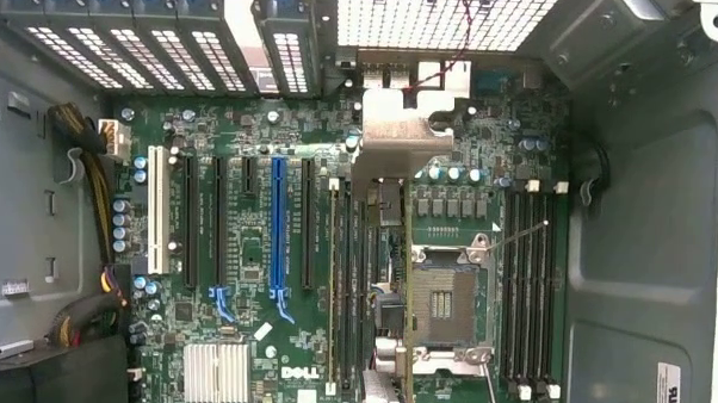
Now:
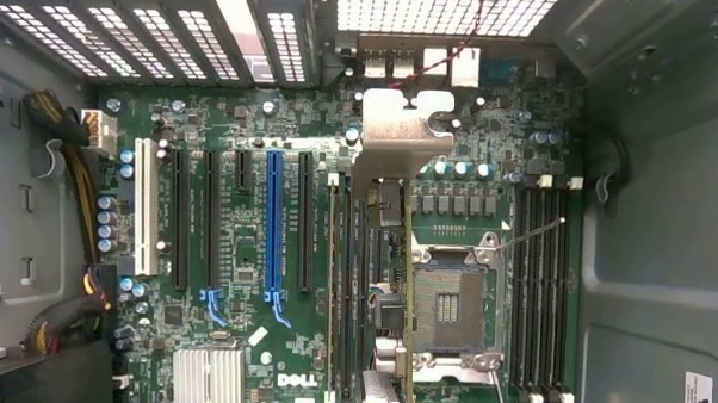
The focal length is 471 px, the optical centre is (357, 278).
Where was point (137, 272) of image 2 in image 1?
[150, 271]
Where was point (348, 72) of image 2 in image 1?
[348, 83]
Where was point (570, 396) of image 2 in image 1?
[557, 387]
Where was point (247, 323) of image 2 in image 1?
[253, 319]
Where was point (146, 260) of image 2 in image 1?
[158, 260]
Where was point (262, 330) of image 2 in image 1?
[267, 326]
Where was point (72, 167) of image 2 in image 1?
[90, 173]
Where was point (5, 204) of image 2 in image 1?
[32, 208]
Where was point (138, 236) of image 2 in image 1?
[151, 237]
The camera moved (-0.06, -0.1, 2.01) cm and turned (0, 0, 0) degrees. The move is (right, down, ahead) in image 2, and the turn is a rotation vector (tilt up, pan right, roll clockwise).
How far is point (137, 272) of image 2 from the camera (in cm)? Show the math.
In image 1: (150, 271)
Lens distortion: small
With the camera's turn undone = (150, 271) rotated by (0, 0, 0) degrees = (150, 271)
Parallax in x = 150 - 137 = 13 px
Pixels from centre = 150 - 357 = -207 px
Depth = (focal length * move right - pixels from centre * move ahead) / parallax = (471 * (-0.06) - (-207) * 2.01) / 13 = (-28.26 - (-416.07)) / 13 = 387.81 / 13 = 29.8 cm
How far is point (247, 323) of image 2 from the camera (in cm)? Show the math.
In image 1: (253, 319)
Lens distortion: small
With the camera's turn undone = (253, 319) rotated by (0, 0, 0) degrees = (253, 319)
Parallax in x = 253 - 247 = 6 px, too small to triangulate
Depth ≈ 31.2 cm
